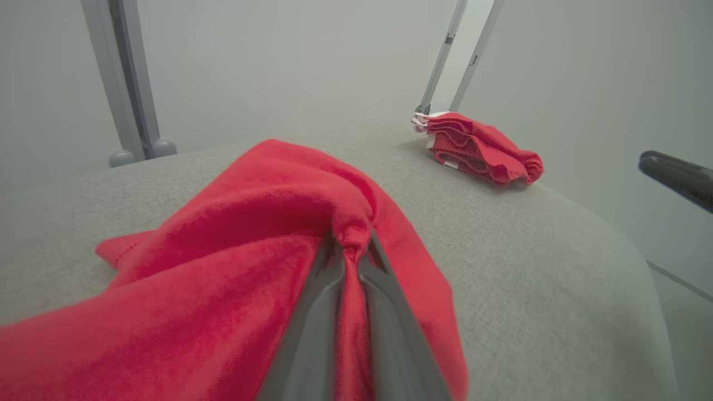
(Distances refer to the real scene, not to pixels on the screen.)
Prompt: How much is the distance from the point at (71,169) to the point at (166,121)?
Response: roughly 171 millimeters

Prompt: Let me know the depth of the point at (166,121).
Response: roughly 511 millimeters

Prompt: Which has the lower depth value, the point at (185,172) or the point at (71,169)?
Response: the point at (185,172)

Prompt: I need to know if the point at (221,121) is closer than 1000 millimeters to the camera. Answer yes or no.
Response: yes

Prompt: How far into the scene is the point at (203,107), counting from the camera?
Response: roughly 547 millimeters

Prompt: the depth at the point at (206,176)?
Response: roughly 253 millimeters

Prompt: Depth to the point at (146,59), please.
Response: roughly 434 millimeters

